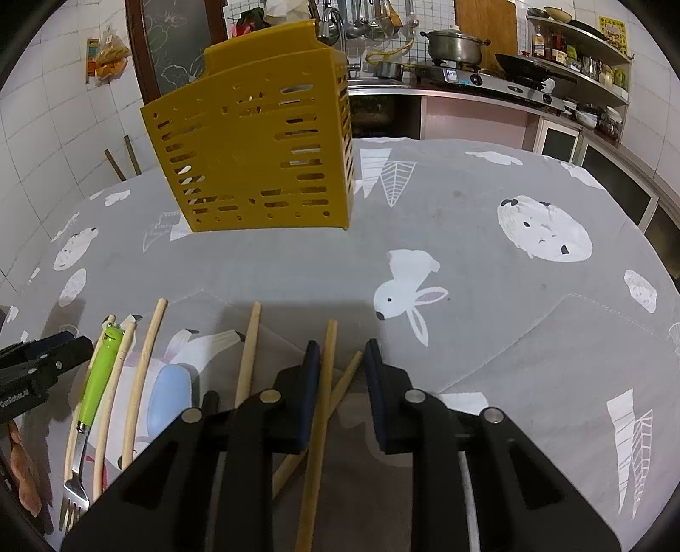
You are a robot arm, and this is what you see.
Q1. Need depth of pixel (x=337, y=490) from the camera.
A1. Maybe 0.083 m.

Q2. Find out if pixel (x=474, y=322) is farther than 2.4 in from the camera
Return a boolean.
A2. True

